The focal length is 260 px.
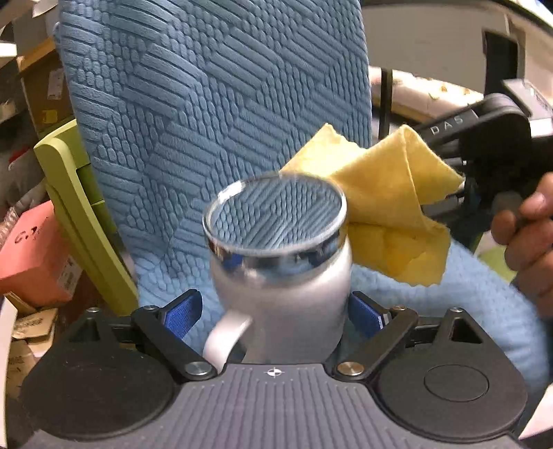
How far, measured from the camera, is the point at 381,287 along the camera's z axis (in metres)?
0.226

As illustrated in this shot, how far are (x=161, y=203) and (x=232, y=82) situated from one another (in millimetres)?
144

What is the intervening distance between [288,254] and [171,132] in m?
0.194

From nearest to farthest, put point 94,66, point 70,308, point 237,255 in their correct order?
point 237,255 → point 94,66 → point 70,308

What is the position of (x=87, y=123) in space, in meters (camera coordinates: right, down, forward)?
(-0.177, -0.103, 0.184)

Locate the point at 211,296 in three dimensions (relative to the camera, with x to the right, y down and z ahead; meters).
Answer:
(-0.063, 0.064, 0.249)

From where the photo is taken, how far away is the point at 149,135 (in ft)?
0.715

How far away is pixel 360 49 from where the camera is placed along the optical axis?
0.252m

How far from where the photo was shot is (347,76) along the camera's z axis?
0.884ft

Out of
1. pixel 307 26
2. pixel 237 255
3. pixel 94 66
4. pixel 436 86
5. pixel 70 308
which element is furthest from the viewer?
pixel 436 86

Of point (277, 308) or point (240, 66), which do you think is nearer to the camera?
point (277, 308)

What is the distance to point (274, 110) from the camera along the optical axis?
26.1 cm

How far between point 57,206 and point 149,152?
26.1cm

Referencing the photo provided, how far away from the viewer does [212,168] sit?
0.256 metres

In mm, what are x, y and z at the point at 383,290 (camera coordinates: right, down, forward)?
(102, 54, 223)

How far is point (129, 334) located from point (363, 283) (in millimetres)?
205

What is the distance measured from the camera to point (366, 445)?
0.115ft

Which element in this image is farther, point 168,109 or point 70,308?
point 70,308

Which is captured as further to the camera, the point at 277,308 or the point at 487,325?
the point at 487,325

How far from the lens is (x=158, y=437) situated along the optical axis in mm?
36

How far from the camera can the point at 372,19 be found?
1.291ft

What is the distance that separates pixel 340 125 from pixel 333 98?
0.036 m

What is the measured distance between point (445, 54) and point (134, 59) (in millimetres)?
468
